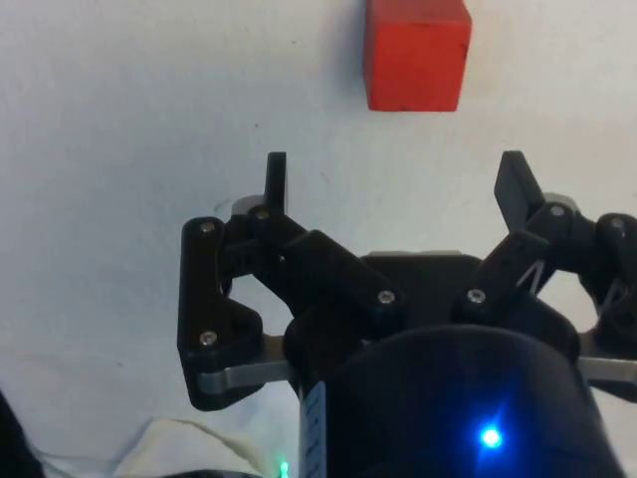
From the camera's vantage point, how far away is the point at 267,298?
0.501 meters

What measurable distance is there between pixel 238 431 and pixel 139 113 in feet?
1.219

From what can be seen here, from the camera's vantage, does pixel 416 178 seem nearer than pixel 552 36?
No

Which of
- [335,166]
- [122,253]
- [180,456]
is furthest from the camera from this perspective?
[180,456]

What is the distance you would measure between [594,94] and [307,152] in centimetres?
18.5

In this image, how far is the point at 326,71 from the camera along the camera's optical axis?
0.369 m

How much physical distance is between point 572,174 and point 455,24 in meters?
0.173

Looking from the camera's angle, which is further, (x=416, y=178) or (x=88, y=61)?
(x=416, y=178)

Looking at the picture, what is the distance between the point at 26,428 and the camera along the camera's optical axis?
2.070 feet

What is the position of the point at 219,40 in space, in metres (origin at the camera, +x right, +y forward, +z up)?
(-0.059, 0.356, 0.122)

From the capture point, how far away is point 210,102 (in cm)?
38.2

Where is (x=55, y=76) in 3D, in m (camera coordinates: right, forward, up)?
(-0.161, 0.370, 0.105)

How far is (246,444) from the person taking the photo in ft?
2.118

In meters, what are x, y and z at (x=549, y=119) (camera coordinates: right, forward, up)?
(0.148, 0.392, 0.083)

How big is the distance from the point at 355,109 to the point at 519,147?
11.4cm

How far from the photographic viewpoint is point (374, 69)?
31.6 centimetres

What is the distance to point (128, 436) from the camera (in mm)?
642

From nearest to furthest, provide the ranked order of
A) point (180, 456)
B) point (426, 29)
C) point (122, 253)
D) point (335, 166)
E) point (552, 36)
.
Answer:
1. point (426, 29)
2. point (552, 36)
3. point (335, 166)
4. point (122, 253)
5. point (180, 456)

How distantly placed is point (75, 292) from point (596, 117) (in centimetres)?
40.9

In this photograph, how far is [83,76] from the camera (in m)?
0.370

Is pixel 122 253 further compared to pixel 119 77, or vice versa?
pixel 122 253

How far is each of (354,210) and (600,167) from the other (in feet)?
0.559

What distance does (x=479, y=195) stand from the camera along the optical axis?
17.01 inches
